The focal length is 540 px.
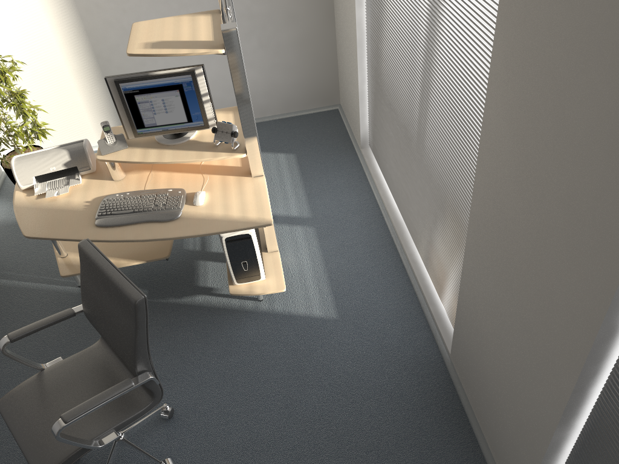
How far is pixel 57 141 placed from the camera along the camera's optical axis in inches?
184

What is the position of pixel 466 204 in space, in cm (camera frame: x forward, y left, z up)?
(235, -69, 12)

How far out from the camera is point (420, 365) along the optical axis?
9.32 ft

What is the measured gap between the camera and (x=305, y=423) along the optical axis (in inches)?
105

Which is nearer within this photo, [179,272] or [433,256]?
[433,256]

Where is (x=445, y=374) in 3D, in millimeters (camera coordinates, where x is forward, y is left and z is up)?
(2788, -709, -741)

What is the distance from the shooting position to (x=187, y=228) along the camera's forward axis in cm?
272

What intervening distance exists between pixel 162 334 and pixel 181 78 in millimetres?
1465

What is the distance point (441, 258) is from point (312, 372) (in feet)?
3.04

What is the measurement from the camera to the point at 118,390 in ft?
6.70

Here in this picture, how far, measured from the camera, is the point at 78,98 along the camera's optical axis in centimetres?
446

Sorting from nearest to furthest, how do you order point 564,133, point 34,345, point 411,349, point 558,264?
point 564,133
point 558,264
point 411,349
point 34,345

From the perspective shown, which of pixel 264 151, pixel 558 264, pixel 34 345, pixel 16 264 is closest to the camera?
pixel 558 264

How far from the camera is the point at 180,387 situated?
2886 mm

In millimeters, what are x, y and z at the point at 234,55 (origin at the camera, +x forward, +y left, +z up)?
(2519, 354, 831)

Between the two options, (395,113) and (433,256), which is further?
(395,113)

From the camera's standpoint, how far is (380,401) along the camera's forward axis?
271 centimetres

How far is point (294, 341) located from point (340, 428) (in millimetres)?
584

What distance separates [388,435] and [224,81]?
321 cm

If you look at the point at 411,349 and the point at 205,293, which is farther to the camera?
the point at 205,293

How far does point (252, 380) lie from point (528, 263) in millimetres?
1682

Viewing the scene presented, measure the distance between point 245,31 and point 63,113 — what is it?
169cm

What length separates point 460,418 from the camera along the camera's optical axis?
2.61m
